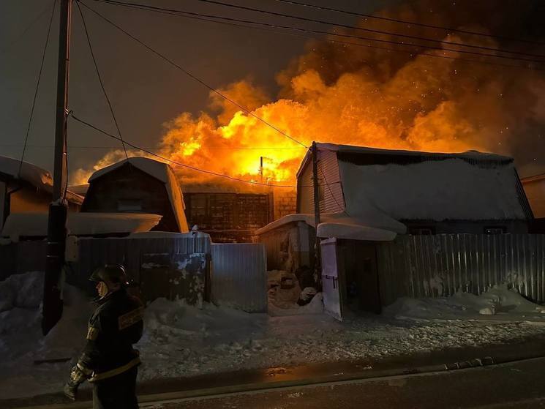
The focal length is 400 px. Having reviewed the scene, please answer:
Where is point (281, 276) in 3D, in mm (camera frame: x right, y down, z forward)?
(359, 2930, 16406)

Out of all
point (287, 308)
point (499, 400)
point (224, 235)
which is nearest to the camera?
point (499, 400)

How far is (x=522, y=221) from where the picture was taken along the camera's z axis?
59.6ft

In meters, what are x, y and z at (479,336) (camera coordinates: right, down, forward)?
(4.29, 2.75, 8.33)

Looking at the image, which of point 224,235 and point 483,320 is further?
point 224,235

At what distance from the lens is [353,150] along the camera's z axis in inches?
695

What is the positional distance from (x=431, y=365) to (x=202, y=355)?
389cm

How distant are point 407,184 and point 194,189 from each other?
15.8m

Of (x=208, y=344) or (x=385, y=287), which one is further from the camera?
(x=385, y=287)

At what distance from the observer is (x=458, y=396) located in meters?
5.08

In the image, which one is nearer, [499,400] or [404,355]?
[499,400]

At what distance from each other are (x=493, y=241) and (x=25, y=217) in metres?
14.3

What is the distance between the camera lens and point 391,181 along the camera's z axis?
57.5ft

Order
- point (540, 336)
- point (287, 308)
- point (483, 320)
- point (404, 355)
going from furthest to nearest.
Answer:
point (287, 308)
point (483, 320)
point (540, 336)
point (404, 355)

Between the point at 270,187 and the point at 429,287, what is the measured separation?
750 inches

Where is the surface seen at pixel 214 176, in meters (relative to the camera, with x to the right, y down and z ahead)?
(-4.50, -2.16, 31.29)

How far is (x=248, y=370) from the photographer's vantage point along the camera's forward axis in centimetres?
643

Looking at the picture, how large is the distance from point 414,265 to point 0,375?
32.5 ft

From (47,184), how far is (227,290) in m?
12.6

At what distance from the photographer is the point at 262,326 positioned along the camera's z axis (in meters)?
9.52

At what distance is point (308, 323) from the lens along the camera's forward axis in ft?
32.5

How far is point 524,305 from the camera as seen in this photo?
11373 mm

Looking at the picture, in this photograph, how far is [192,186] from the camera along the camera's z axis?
28589 millimetres
